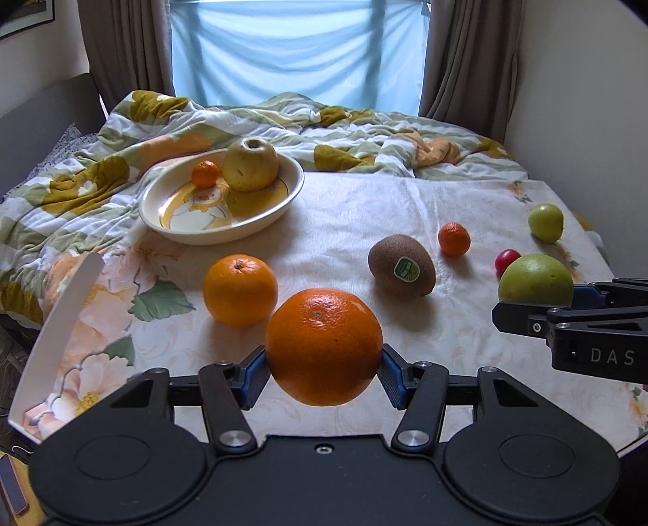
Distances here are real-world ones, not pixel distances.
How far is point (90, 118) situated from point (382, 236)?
161.2 cm

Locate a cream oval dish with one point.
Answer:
(279, 202)

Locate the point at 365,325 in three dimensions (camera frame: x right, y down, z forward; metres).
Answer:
(0.017, 0.018, 0.124)

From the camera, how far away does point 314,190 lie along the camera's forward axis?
371mm

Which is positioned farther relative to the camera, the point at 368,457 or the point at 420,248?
the point at 420,248

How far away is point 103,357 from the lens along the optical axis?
0.666 ft

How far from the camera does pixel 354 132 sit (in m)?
0.98

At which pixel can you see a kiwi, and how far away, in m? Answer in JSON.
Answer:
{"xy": [401, 265], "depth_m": 0.236}

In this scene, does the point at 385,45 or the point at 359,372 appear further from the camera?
the point at 385,45

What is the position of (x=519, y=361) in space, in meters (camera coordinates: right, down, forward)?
(0.168, 0.067, 0.214)

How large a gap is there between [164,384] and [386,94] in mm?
1656

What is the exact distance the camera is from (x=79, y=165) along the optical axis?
0.70 m

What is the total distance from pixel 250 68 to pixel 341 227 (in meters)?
1.42

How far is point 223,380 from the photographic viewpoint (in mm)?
90

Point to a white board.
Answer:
(56, 332)

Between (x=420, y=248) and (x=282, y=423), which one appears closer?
(x=282, y=423)

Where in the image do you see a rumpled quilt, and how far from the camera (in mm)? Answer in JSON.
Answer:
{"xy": [344, 134], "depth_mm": 979}

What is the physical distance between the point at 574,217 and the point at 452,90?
3.727ft

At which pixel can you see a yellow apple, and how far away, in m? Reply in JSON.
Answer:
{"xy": [250, 169], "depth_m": 0.321}

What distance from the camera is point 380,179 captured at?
0.40m

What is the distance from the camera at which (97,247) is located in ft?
1.89

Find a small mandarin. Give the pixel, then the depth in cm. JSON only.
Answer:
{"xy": [204, 174], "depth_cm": 34.6}

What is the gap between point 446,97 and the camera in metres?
1.16
